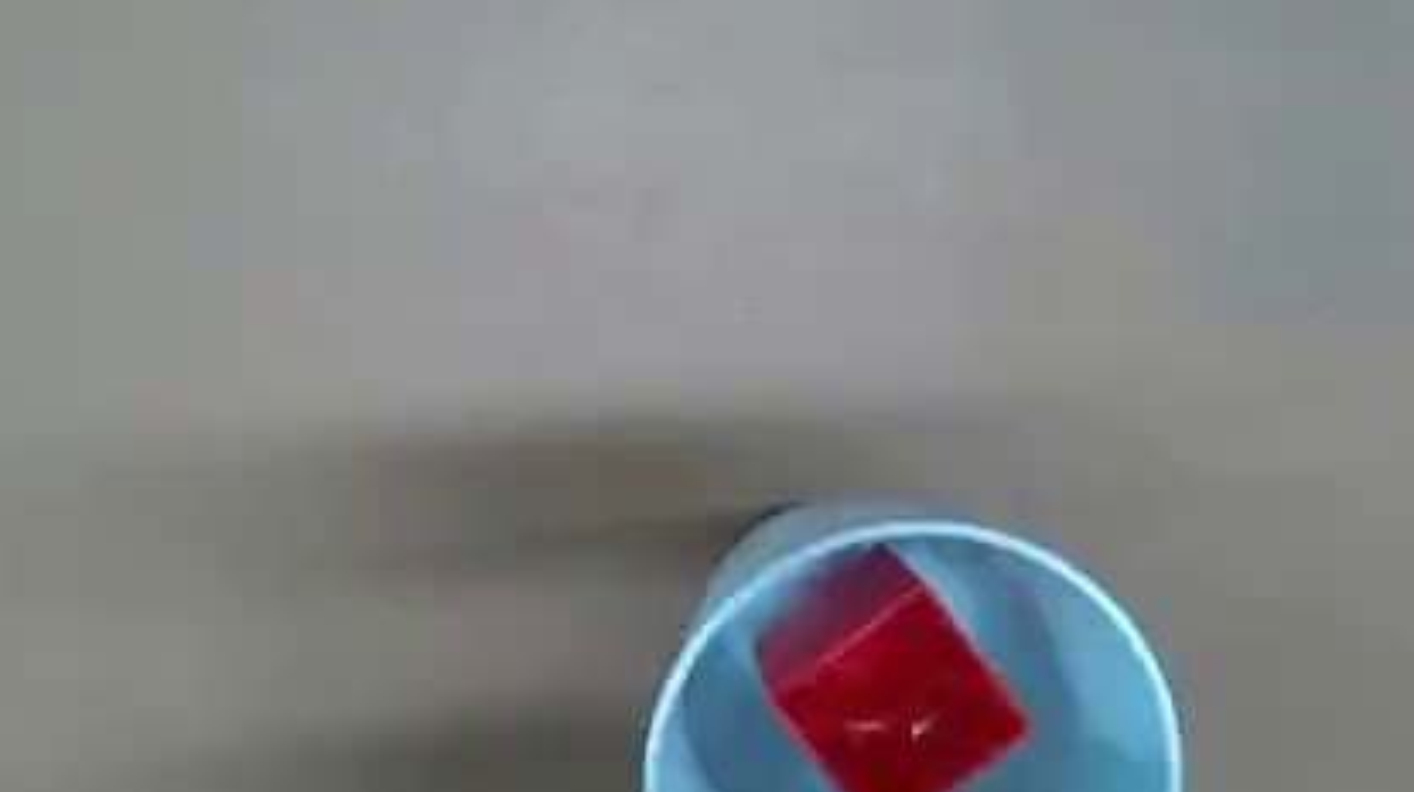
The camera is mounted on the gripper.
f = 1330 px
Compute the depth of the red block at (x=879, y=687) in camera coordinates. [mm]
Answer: about 211 mm
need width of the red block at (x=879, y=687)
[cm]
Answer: about 3.0 cm
